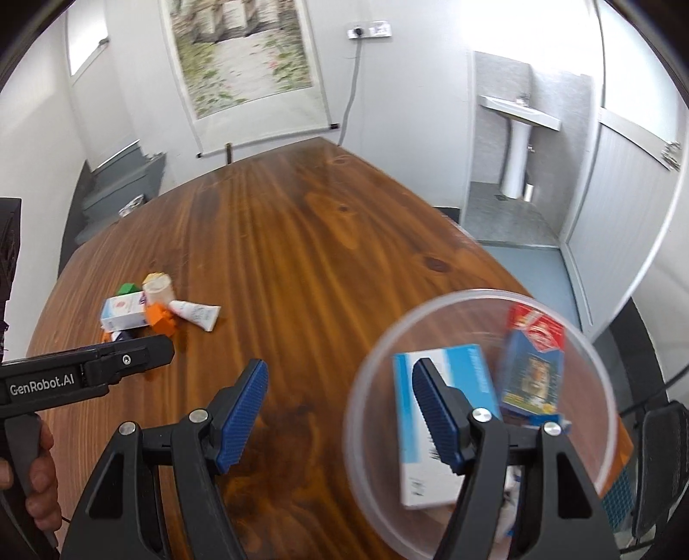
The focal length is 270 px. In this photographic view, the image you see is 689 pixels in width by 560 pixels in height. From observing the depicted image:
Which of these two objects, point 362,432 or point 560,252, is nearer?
point 362,432

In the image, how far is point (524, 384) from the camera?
0.476ft

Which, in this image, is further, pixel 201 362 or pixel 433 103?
pixel 433 103

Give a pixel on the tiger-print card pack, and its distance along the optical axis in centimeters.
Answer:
(534,375), 14.7 centimeters

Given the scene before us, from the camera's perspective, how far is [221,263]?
33.6cm

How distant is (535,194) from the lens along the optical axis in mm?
1568

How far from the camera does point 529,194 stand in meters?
1.623

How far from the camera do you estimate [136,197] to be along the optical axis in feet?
3.777

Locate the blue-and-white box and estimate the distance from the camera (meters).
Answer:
(423,463), 0.115 meters

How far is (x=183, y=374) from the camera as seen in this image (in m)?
0.225

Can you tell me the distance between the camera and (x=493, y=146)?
63.97 inches

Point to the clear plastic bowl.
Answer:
(370, 366)

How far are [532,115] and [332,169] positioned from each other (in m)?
1.695

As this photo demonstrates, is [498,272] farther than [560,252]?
No

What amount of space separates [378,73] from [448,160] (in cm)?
52.3

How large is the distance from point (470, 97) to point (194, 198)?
3.766 ft

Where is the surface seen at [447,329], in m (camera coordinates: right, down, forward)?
(0.089, 0.029, 0.204)

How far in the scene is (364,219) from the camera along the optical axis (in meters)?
0.355

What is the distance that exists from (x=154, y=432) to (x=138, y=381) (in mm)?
234

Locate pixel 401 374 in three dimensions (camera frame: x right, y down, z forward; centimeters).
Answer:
(4.2, 5.4, 16.9)
